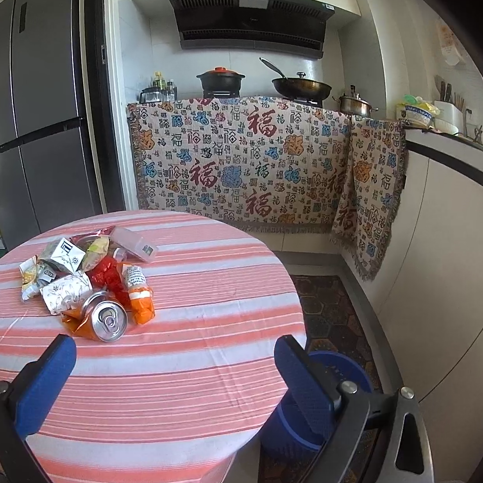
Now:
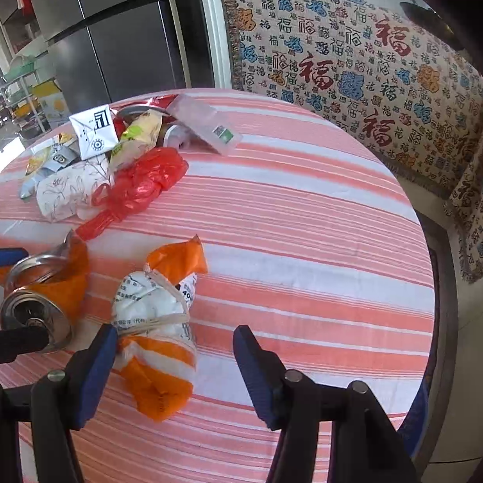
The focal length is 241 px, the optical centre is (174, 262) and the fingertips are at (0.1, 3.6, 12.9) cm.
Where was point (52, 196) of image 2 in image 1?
[54, 297]
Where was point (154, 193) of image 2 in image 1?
[116, 286]
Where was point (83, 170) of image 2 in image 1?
[72, 280]
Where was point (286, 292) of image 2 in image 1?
[201, 320]
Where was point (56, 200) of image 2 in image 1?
[57, 300]
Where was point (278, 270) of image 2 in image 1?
[194, 312]
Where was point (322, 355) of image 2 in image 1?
[230, 339]
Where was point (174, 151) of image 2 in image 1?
[123, 263]
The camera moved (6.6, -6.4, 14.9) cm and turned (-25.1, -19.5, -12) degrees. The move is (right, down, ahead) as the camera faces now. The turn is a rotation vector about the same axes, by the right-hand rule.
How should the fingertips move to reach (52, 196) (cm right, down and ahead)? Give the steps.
Same point in image 1: (54, 297)
Lens distortion: noticeable, but triangulation still works here
Without the rotation = (54, 297) rotated by (25.1, 19.5, 12) degrees = (148, 174)
Shift in x = 148 - 52 = 96 px
Pixels from centre = 148 - 174 = -26 px
Depth = (focal length * move right - pixels from centre * move ahead) / shift = (241 * 6.6 - (-26) * 14.9) / 96 = (1590.6 - (-387.4)) / 96 = 1978 / 96 = 20.6 cm
Right of the camera: about -11.8 cm
Down from the camera: about -6.4 cm
Offset = (right, down, depth) - fingertips = (-11.8, -6.4, 20.6) - (0.1, 3.6, 12.9) = (-11.9, -10.0, 7.7) cm
Is that point where the fingertips would close? no
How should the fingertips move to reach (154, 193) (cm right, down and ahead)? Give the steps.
Same point in image 1: (116, 286)
Lens distortion: small
Without the rotation = (116, 286) rotated by (25.1, 19.5, 12) degrees = (207, 173)
Shift in x = 207 - 154 = 53 px
Pixels from centre = 207 - 174 = 33 px
Depth = (focal length * move right - pixels from centre * move ahead) / shift = (241 * 6.6 - 33 * 14.9) / 53 = (1590.6 - 491.7) / 53 = 1098.9 / 53 = 20.7 cm
Right of the camera: about -1.8 cm
Down from the camera: about -6.2 cm
Offset = (right, down, depth) - fingertips = (-1.8, -6.2, 20.7) - (0.1, 3.6, 12.9) = (-1.9, -9.8, 7.8) cm
Is that point where the fingertips would close? no
